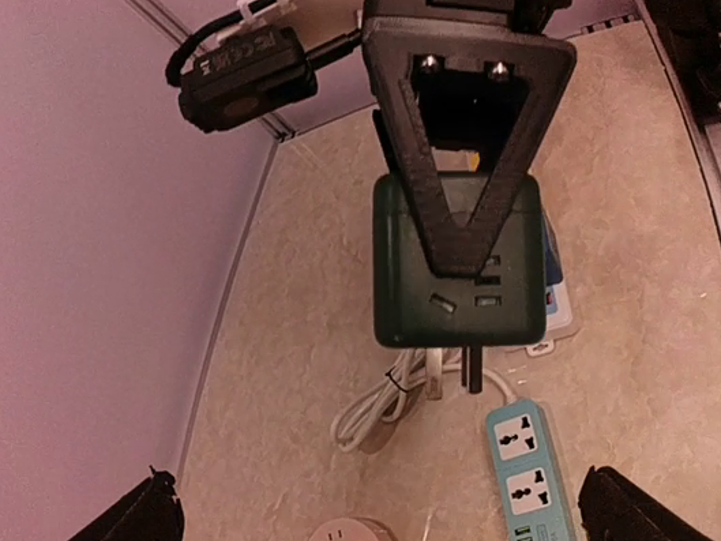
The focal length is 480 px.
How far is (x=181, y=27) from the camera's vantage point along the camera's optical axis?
2.599 ft

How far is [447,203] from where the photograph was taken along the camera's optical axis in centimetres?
14.2

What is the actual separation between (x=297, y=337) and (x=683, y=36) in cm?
61.0

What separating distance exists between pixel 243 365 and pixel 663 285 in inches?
21.76

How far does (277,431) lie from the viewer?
1.910 ft

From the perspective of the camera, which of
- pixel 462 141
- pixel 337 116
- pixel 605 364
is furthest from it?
pixel 337 116

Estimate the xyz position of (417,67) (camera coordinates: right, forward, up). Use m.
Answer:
(0.017, 0.134, 0.060)

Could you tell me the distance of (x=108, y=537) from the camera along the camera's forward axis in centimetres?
6.8

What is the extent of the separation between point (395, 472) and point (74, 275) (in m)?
0.506

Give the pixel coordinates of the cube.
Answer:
(459, 322)

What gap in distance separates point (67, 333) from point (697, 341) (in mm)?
740

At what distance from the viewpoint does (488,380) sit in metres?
0.454

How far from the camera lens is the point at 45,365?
0.547m

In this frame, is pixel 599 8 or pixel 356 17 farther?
pixel 599 8

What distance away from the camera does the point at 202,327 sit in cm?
77.9

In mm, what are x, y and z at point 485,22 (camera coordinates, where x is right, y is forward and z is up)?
(37, 127, 74)

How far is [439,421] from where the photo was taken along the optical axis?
463mm

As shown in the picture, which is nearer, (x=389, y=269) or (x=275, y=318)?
(x=389, y=269)
